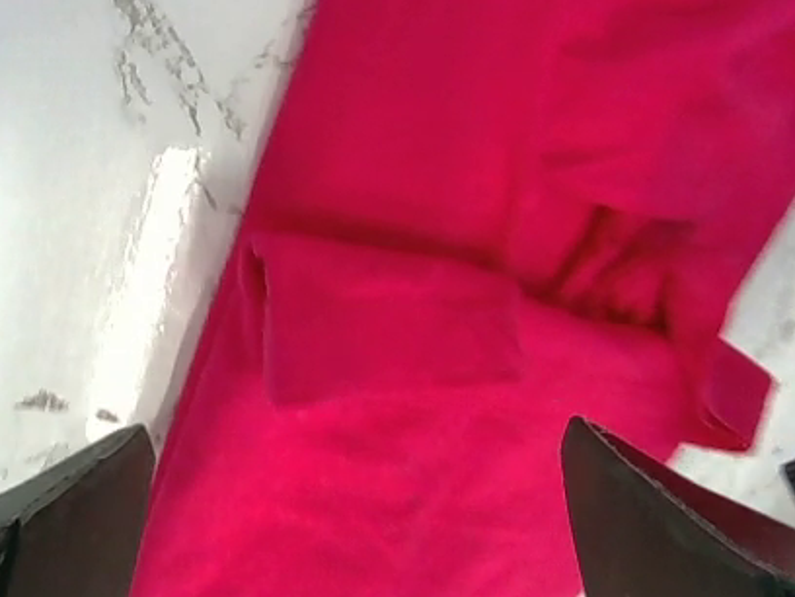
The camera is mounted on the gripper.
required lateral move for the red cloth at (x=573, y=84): right
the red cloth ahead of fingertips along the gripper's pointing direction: 14.2 centimetres
